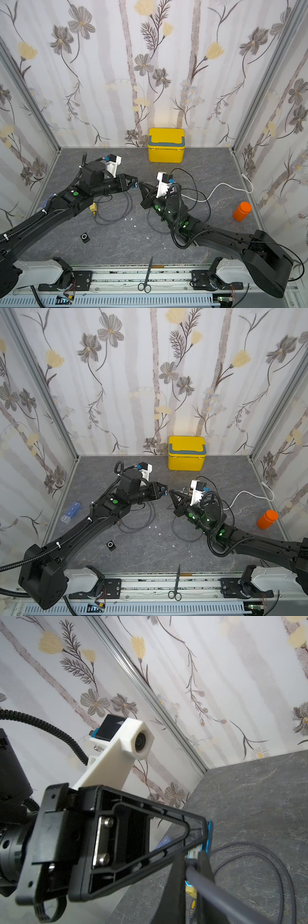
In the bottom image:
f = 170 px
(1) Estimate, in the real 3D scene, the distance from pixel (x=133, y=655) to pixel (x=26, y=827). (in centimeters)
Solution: Roughly 75.1 cm.
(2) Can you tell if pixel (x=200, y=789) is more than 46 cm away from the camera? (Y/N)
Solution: Y.
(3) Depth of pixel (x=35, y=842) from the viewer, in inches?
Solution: Roughly 4.8 in.
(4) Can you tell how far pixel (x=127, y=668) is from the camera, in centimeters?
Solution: Roughly 76.6 cm.
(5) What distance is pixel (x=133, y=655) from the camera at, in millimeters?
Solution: Roughly 738 mm.
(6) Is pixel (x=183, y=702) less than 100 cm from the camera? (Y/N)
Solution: Y.
